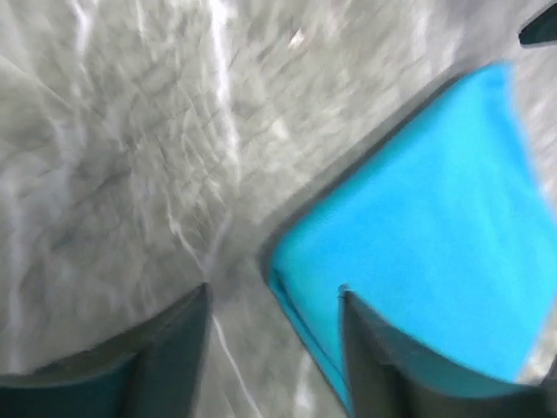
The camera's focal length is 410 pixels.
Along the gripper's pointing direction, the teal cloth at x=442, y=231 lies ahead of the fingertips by 9 cm.
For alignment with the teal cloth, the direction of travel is right.
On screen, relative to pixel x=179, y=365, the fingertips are higher.
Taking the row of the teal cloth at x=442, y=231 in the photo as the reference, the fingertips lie below it.
